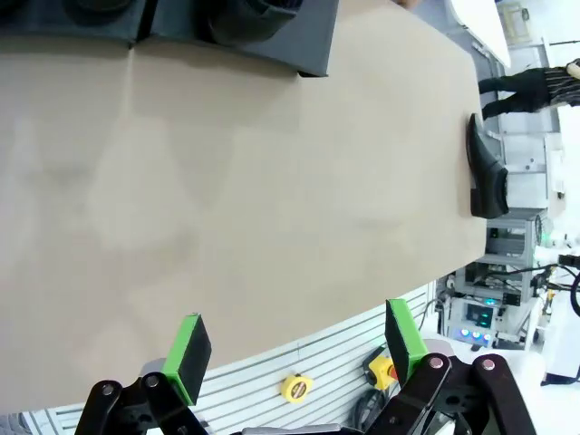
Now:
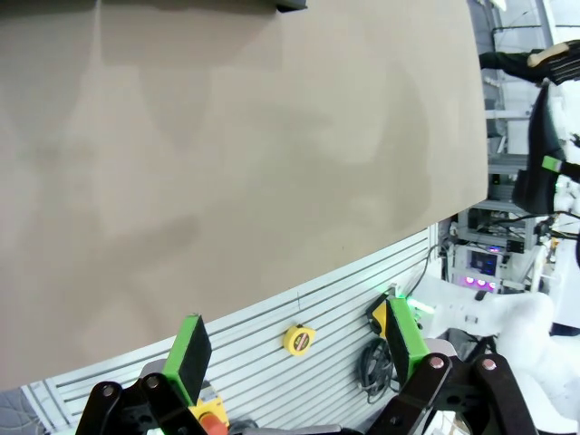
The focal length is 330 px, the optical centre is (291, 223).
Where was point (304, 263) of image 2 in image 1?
[309, 317]
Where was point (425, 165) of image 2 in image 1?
[427, 225]
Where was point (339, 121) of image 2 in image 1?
[349, 184]
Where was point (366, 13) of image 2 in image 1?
[379, 77]
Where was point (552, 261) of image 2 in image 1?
[548, 313]
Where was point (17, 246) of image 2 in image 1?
[38, 280]
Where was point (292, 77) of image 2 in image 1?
[308, 140]
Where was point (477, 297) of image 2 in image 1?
[471, 349]
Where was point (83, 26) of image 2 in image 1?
[116, 74]
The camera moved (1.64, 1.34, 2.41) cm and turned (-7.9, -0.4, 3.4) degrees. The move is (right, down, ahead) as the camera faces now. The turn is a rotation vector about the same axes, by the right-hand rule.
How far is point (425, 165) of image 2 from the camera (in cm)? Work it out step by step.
In image 1: (427, 225)
Lens distortion: too large to triangulate
Depth by eye ≈ 60.6 cm
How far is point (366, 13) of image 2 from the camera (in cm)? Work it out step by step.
In image 1: (379, 77)
Lens distortion: too large to triangulate
Depth by eye ≈ 45.8 cm
